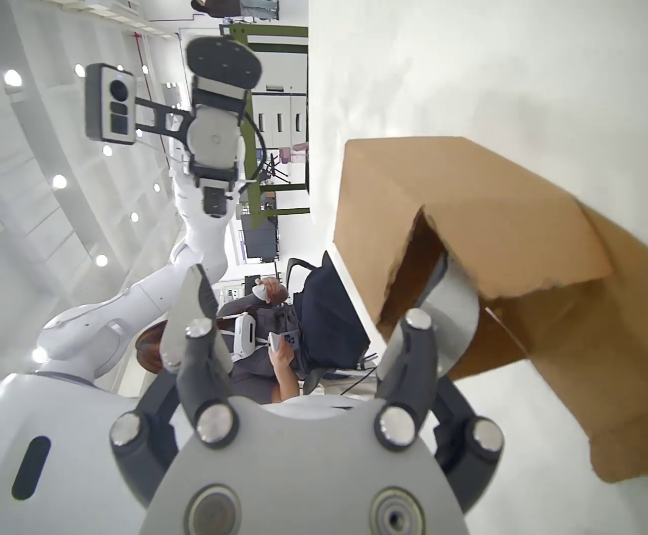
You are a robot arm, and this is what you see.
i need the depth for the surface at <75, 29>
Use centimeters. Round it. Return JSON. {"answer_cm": 367}
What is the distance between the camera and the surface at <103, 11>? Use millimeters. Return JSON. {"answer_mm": 3741}
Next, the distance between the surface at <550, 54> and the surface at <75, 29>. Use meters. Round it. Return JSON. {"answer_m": 6.92}
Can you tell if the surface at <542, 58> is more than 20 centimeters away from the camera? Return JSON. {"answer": false}
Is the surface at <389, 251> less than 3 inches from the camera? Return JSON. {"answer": false}
